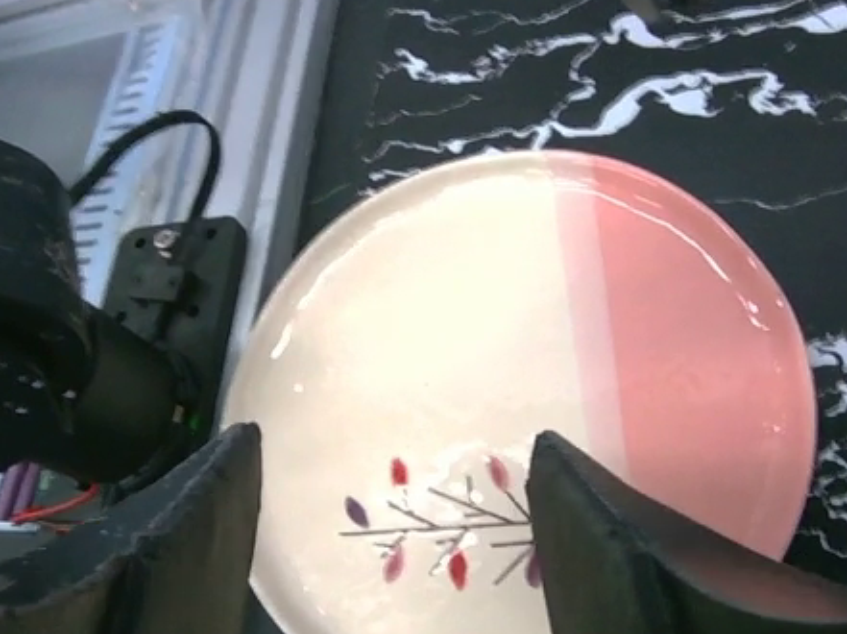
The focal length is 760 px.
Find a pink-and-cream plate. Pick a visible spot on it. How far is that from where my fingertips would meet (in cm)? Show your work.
Where the fingertips would meet: at (390, 446), depth ≈ 14.9 cm
Pink-and-cream plate: at (546, 362), depth ≈ 27.1 cm
Forward = object depth - fingertip depth = 27.1 - 14.9 = 12.2 cm
Right of the fingertips ≈ 5.5 cm
Down from the fingertips ≈ -1.4 cm
Distance = √(forward² + right² + down²) = √(12.2² + 5.5² + (-1.4)²) = 13.5 cm
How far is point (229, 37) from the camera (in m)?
0.420
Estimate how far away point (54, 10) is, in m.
0.495
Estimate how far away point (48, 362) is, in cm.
22.6
